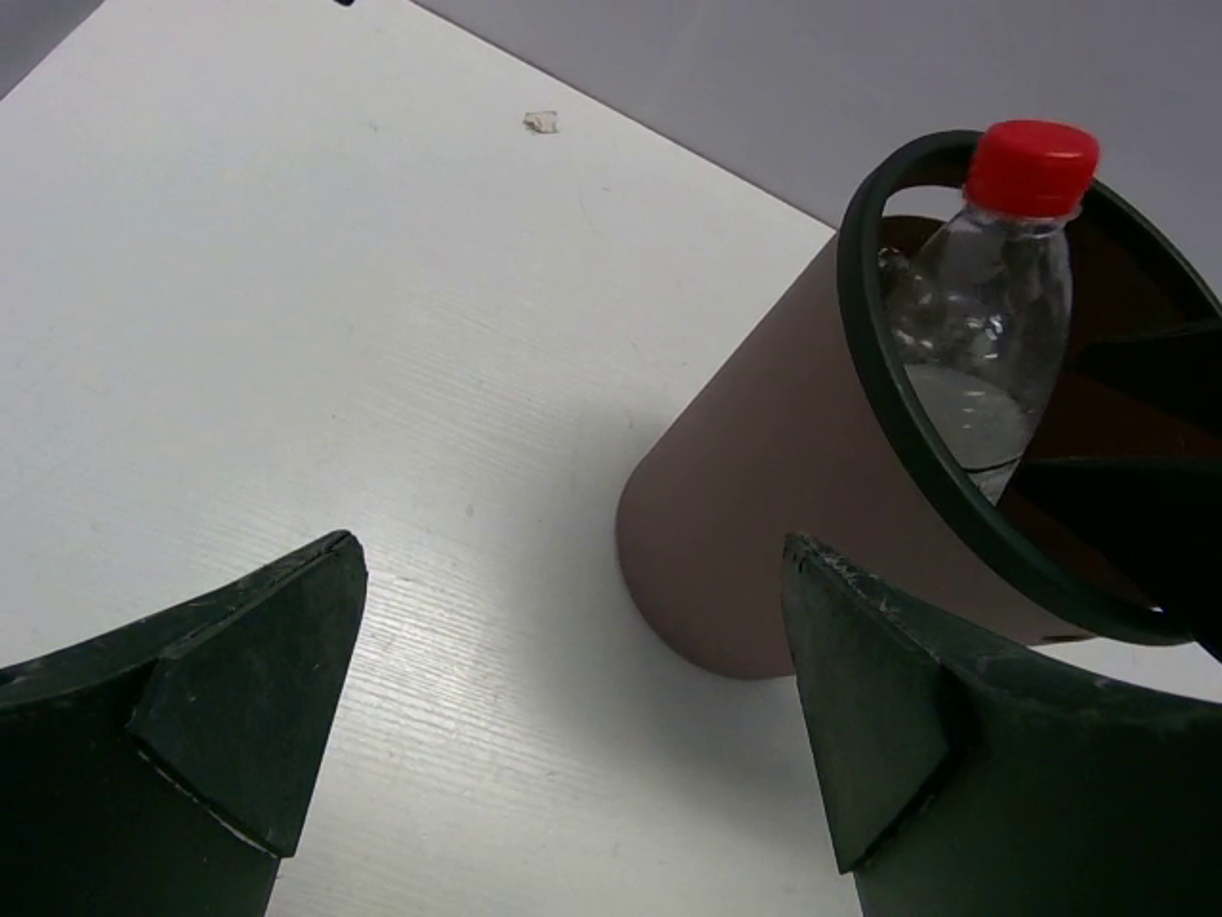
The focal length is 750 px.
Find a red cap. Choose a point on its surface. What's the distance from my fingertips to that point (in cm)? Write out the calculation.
Where the fingertips would meet: pixel (569, 550), depth ≈ 14.9 cm
Red cap: pixel (1033, 167), depth ≈ 20.7 cm
Ahead = object depth − fingertip depth = 20.7 − 14.9 = 5.8 cm
Right of the fingertips ≈ 12.7 cm
Down from the fingertips ≈ -10.0 cm
Straight-line distance = √(ahead² + right² + down²) = √(5.8² + 12.7² + (-10.0)²) = 17.2 cm
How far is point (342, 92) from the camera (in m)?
0.493
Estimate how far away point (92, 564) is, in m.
0.339
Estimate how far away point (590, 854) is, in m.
0.368
